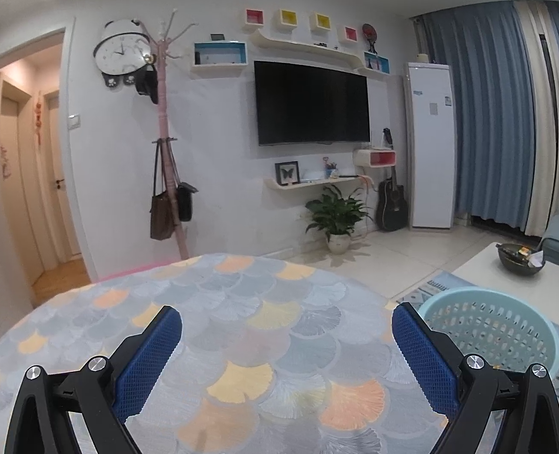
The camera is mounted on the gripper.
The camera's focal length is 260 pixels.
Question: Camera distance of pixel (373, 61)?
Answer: 2.03 m

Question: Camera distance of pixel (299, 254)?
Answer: 2.13 m

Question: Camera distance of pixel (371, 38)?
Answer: 1.96 m

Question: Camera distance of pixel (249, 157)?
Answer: 1.78 m

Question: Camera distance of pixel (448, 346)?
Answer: 0.07 m

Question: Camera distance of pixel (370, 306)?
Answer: 0.27 m

